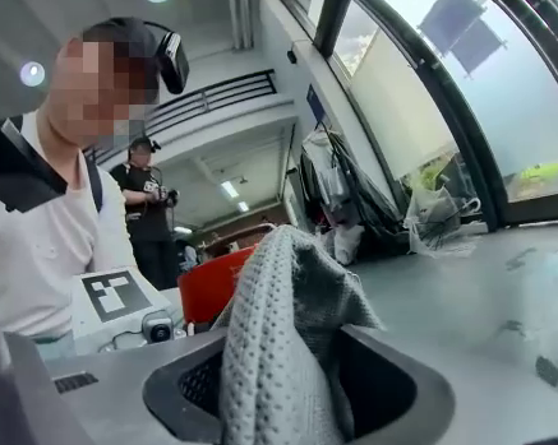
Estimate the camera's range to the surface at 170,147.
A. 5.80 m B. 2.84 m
B
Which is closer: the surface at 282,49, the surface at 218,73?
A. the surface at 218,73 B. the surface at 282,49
B
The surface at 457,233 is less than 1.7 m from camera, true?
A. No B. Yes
B
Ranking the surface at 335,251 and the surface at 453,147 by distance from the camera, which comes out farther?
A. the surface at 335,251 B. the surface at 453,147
A
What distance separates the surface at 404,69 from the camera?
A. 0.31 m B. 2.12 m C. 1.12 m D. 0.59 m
C
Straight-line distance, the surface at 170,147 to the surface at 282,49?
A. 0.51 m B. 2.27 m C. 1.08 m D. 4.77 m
B
